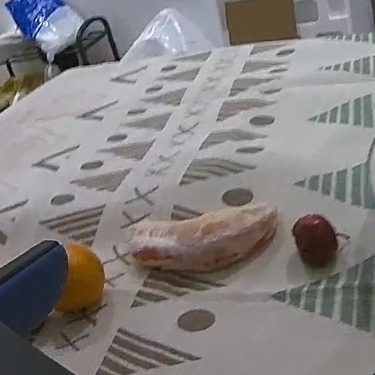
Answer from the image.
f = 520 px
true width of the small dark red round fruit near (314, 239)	2.1 centimeters
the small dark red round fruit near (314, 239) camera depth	24.9 centimeters
